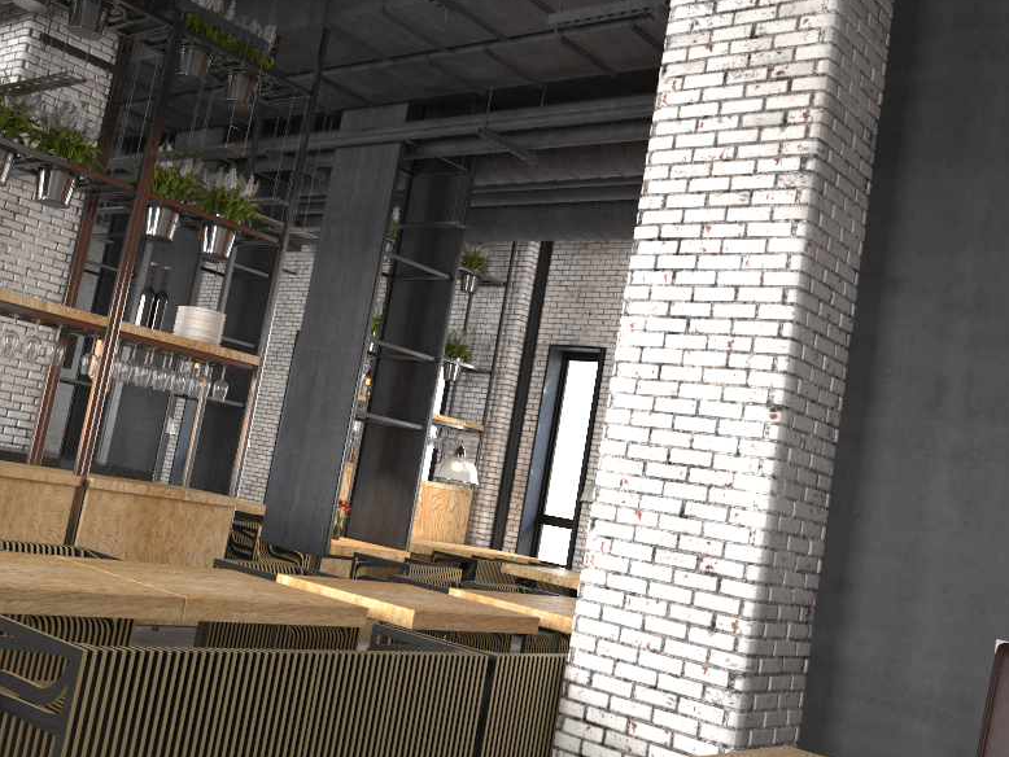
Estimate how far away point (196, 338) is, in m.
8.04
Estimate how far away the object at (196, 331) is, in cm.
807.0
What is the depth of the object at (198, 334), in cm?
806.7
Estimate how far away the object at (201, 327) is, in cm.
807.2
